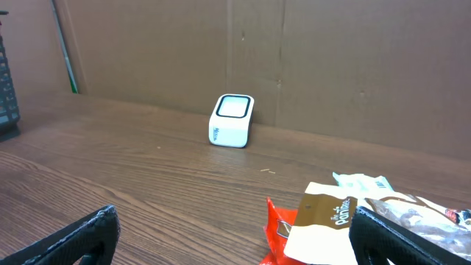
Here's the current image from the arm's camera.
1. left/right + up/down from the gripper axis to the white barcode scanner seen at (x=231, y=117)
left by 0.7 centimetres; down by 12.3 centimetres
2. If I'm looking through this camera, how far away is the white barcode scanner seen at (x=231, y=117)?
53.6 centimetres
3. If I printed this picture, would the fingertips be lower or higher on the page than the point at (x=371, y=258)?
higher
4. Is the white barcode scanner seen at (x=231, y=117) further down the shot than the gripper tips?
no
